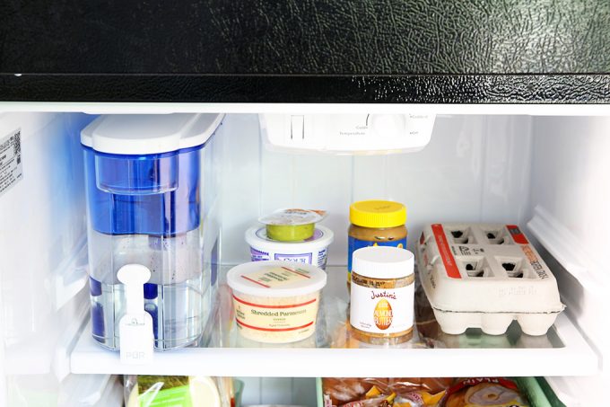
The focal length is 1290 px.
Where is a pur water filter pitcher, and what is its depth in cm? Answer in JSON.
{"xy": [147, 220], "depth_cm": 151.0}
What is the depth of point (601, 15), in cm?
134.0
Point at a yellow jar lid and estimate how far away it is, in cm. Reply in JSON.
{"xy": [378, 214], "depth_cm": 170.2}
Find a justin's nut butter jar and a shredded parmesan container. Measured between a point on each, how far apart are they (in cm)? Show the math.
Justin's nut butter jar: at (382, 295), depth ≈ 157.7 cm
Shredded parmesan container: at (276, 300), depth ≈ 157.7 cm
Offset in the image plane ≈ 13.0 cm
Depth offset = 157.7 − 157.7 = 0.0 cm
Distance = √(offset in the image plane² + depth offset²) = √(13.0² + 0.0²) = 13.0 cm
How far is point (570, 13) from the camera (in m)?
1.34
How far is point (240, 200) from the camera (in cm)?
185.9
